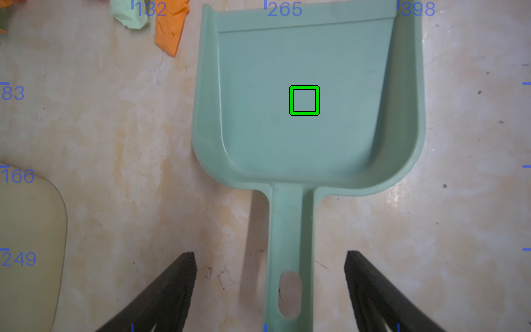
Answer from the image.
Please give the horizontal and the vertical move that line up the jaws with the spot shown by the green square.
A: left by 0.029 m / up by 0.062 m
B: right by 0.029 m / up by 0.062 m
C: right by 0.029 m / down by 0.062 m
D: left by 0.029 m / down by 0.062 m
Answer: B
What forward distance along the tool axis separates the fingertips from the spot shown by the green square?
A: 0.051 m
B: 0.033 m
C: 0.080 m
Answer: C
